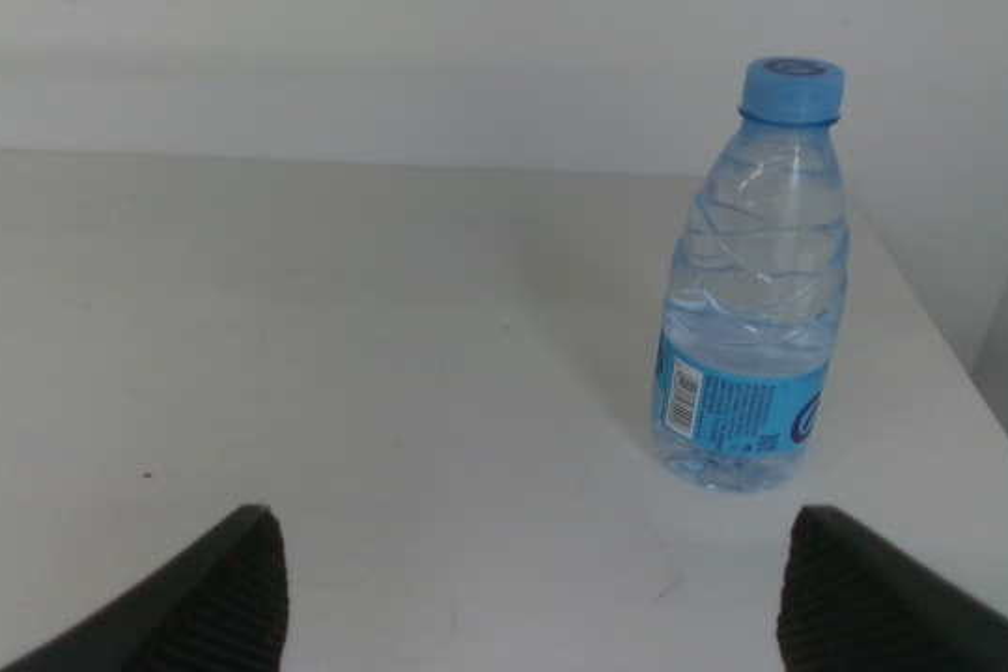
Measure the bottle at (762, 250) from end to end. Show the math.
Real size: about 16.3 cm
Endpoints: (721, 487), (796, 59)
Size in pixels = sqrt((796 - 721)^2 + (487 - 59)^2) = 435 px
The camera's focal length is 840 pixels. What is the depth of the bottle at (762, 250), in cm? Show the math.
Depth = focal length * real size / size in pixels = 840 * 16.3 / 435 = 31.5 cm
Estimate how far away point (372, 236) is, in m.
0.54
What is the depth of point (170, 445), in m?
0.37
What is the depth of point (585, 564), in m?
0.31
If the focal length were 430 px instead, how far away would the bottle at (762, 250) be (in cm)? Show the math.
Depth = focal length * real size / size in pixels = 430 * 16.3 / 435 = 16.1 cm
